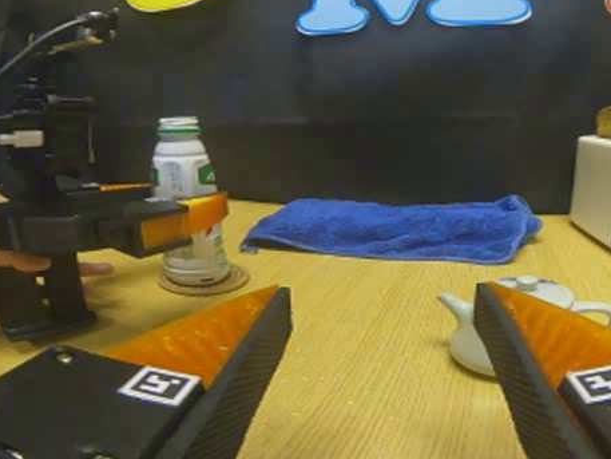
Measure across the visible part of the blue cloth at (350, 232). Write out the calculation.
True size ≈ 35.2 cm
Edges: (247, 234), (539, 229)
Apparent size = √((539 − 247)² + (234 − 229)²) = 292 px
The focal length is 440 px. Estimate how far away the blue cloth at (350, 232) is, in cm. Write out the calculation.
Distance from the camera = focal length × true size / apparent size = 440 × 35.2 / 292 = 53.0 cm
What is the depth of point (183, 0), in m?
0.715
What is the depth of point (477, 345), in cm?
23.3
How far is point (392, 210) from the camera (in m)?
0.577
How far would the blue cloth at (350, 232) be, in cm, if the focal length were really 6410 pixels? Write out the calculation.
Distance from the camera = focal length × true size / apparent size = 6410 × 35.2 / 292 = 772.7 cm
